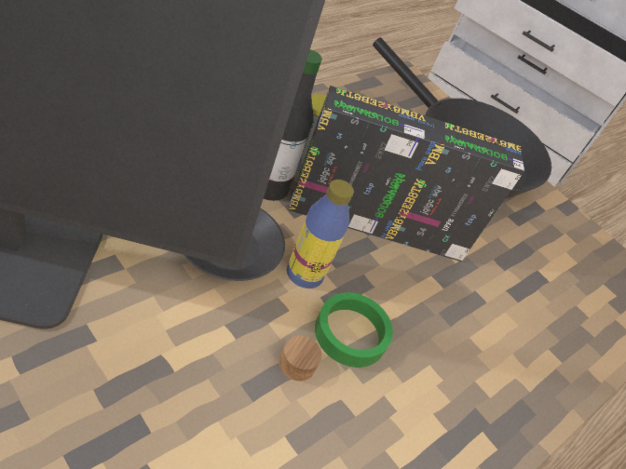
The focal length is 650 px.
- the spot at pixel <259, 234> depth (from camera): 898 mm
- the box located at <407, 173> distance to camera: 877 mm
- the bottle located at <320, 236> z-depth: 794 mm
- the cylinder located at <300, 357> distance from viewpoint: 761 mm
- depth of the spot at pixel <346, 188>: 771 mm
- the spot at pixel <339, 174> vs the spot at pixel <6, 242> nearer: The spot at pixel <6, 242>
